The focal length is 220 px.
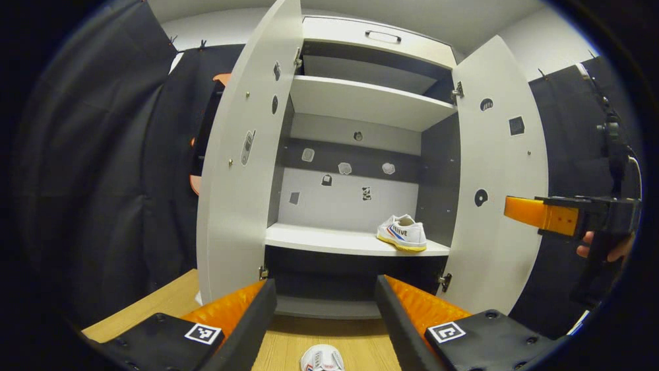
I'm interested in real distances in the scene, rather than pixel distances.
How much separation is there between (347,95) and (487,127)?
0.38 meters

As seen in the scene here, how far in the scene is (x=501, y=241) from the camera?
0.933 feet

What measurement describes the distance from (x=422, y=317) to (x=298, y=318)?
26.78 inches

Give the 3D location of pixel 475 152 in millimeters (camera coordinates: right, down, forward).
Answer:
(342, -88, 401)

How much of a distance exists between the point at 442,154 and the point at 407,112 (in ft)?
0.60

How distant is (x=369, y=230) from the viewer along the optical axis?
2.453ft

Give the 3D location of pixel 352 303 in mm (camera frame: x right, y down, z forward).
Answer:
(68, 386, 516)

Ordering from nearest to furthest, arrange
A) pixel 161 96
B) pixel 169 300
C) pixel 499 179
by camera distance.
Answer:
1. pixel 499 179
2. pixel 169 300
3. pixel 161 96

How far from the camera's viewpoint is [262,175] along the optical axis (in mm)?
358

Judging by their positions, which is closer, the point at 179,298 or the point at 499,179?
the point at 499,179

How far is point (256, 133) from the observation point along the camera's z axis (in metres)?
0.29

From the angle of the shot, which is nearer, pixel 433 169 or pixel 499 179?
pixel 499 179

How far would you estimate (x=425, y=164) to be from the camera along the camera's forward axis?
0.70 meters

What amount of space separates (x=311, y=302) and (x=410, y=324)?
529mm

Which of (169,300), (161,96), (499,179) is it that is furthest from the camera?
(161,96)

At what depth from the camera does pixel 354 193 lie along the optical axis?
29.14 inches

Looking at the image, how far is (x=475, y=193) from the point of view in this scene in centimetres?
39.6

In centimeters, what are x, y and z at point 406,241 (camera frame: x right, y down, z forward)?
(16.7, 13.9, 42.4)

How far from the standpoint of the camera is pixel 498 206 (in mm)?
314

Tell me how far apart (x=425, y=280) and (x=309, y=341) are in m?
0.41

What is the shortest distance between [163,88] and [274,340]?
1.27 meters

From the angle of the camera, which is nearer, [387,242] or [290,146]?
[387,242]

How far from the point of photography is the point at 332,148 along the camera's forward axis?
2.392 feet
